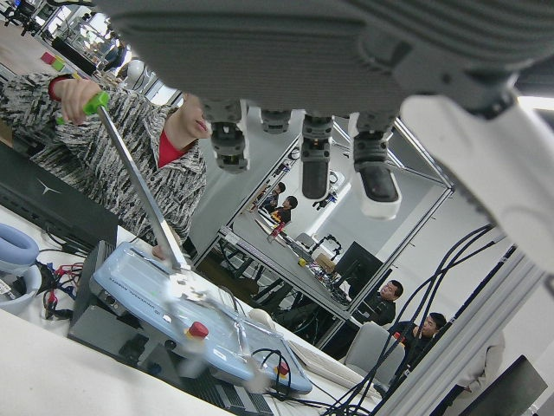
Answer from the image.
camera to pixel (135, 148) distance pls Depth: 128.0 centimeters.
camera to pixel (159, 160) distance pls Depth: 130.7 centimeters.
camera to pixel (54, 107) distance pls Depth: 111.1 centimeters.
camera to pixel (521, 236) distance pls Depth: 8.9 centimeters.
